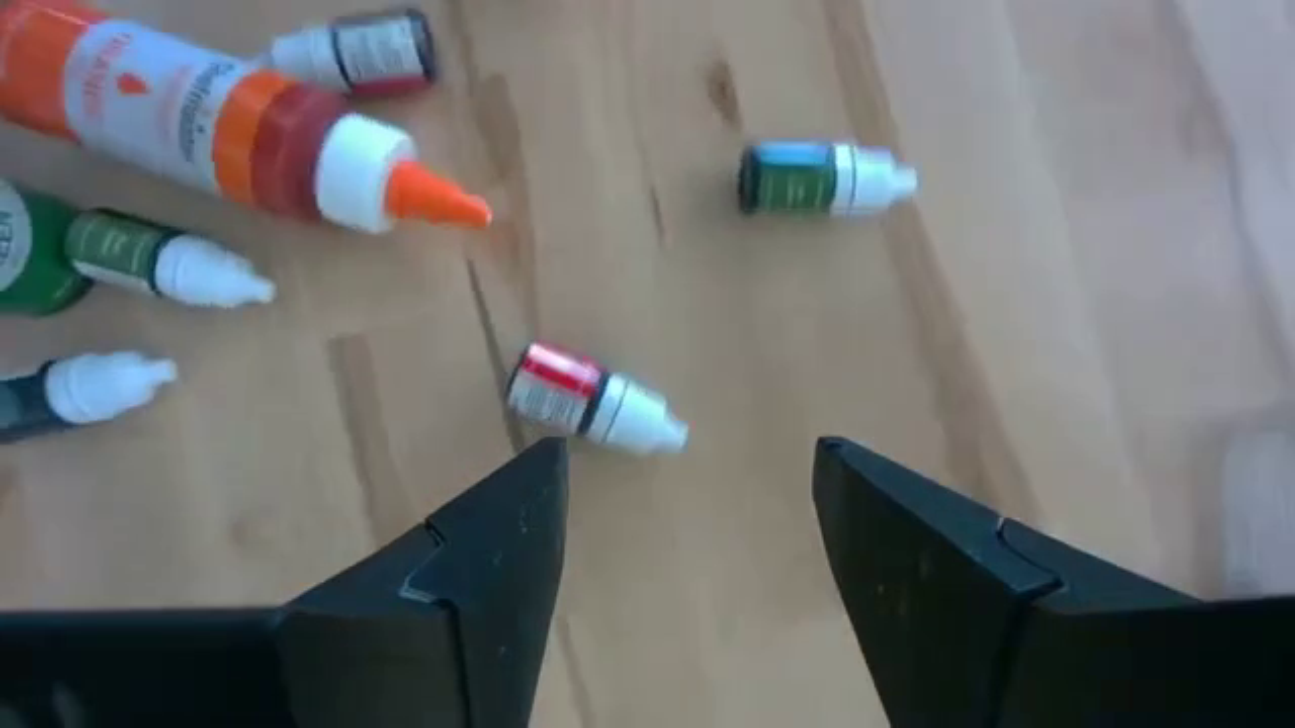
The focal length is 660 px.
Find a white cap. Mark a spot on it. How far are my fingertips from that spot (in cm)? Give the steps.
Where the fingertips would meet: pixel (708, 474), depth ≈ 10.9 cm
White cap: pixel (102, 385), depth ≈ 16.7 cm
Ahead = object depth - fingertip depth = 16.7 - 10.9 = 5.8 cm
Right of the fingertips ≈ -14.9 cm
Down from the fingertips ≈ -1.3 cm
Straight-line distance = √(ahead² + right² + down²) = √(5.8² + (-14.9)² + (-1.3)²) = 16.0 cm
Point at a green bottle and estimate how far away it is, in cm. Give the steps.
Pixel: (43, 284)
Edge pixels: (45, 195), (45, 314)
Size in the image = 314 - 195 = 119 px
True size ≈ 3.1 cm
Distance = focal length × true size / size in the image = 660 × 3.1 / 119 = 17.2 cm
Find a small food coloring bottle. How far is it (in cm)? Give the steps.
Pixel: (820, 178)
Edge pixels: (739, 176), (917, 180)
Size in the image = √((917 - 739)² + (180 - 176)²) = 178 px
True size ≈ 5.1 cm
Distance = focal length × true size / size in the image = 660 × 5.1 / 178 = 18.9 cm
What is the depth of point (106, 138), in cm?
15.7
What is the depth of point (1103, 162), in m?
0.198
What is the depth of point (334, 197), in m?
0.161
